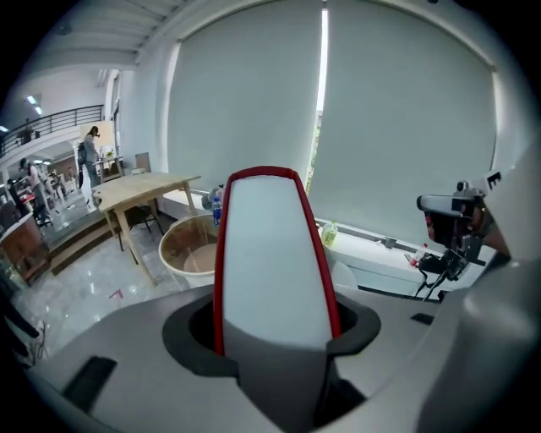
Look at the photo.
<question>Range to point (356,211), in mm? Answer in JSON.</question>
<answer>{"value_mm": 868}</answer>
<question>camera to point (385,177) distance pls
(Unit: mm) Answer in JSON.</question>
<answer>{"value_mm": 692}</answer>
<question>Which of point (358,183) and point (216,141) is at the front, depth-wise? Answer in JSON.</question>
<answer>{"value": "point (358,183)"}</answer>
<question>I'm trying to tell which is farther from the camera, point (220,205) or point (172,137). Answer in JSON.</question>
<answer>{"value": "point (172,137)"}</answer>
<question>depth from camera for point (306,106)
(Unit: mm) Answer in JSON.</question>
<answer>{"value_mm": 717}</answer>
